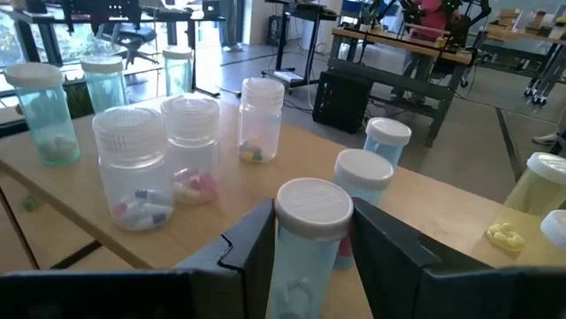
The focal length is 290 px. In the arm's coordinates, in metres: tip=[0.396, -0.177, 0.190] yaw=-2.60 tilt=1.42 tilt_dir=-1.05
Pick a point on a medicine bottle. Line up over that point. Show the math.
Medicine bottle: pixel (308, 232)
Spot straight below the gripper: (316, 208)
Gap right in the image ≈ -0.005 m
Gap up in the image ≈ -0.016 m
Image right, in the arm's axes = (cos(yaw), sin(yaw)) = (cos(-2.60), sin(-2.60)) = (-0.857, -0.516)
Image up, in the arm's axes = (-sin(yaw), cos(yaw)) = (0.516, -0.857)
Move = gap right × image right + gap up × image up = -0.005 × (-0.857, -0.516) + (-0.016) × (0.516, -0.857) = (-0.004, 0.016) m
Goal = tip + move = (0.396, -0.177) + (-0.004, 0.016) = (0.392, -0.161) m
Length of the move = √((-0.004)² + 0.016²) = 0.016 m
Lined up before the move (within 0.02 m)? 0.016 < 0.02, so yes
